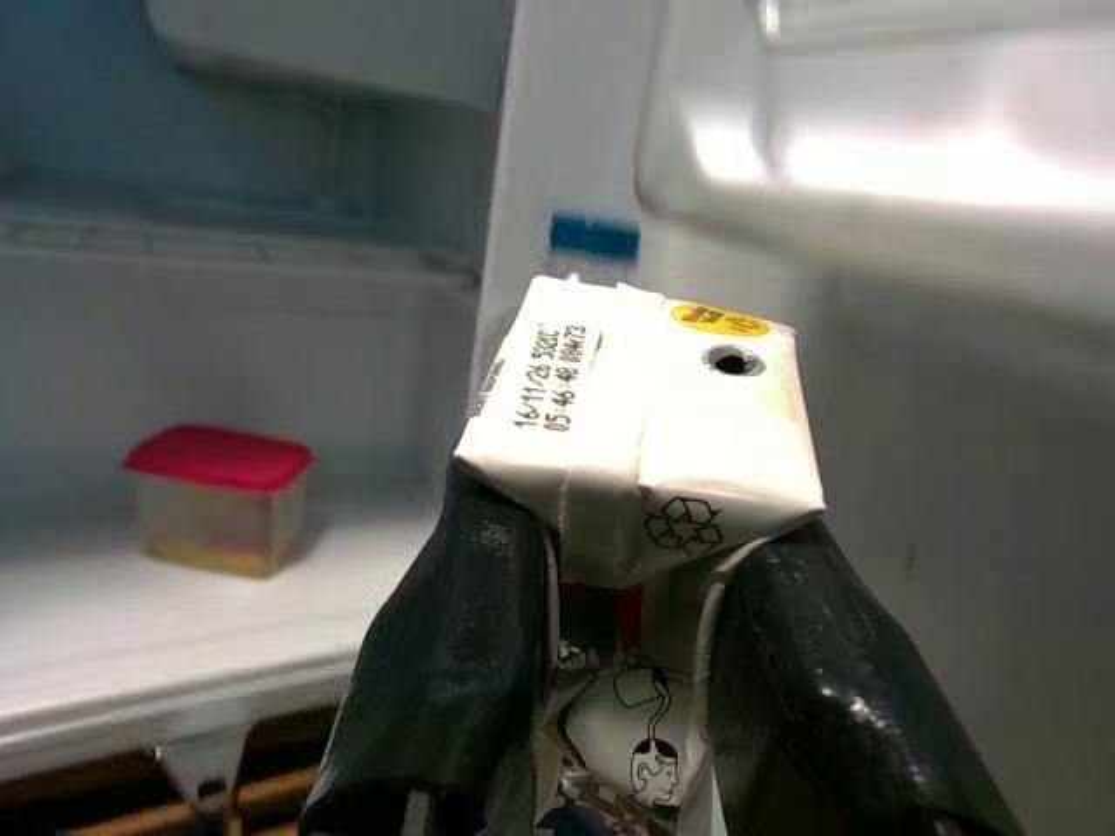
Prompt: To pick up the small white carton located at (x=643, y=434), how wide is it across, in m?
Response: Just about 0.036 m.

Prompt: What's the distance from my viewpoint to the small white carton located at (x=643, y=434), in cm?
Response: Roughly 7.2 cm.

